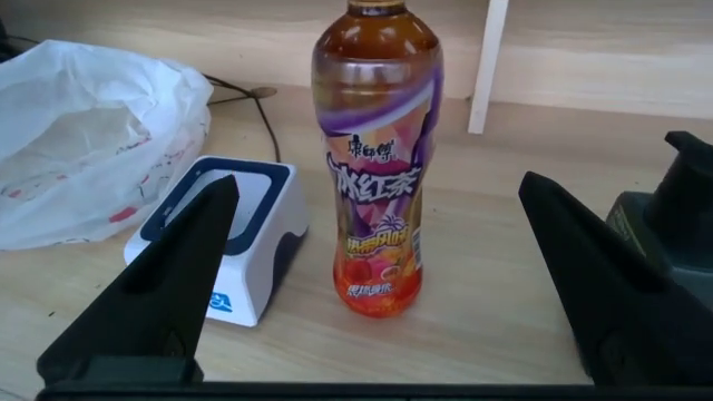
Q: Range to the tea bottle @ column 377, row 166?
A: Approximately 170 millimeters
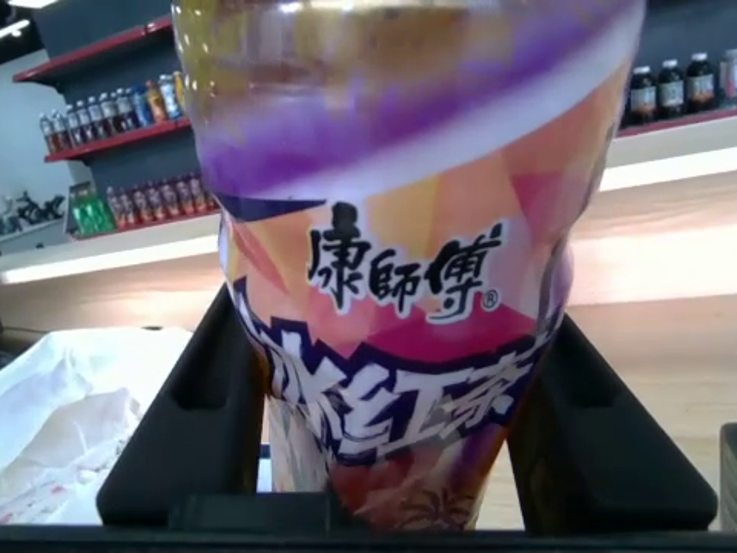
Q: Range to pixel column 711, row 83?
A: Approximately 1615 millimeters
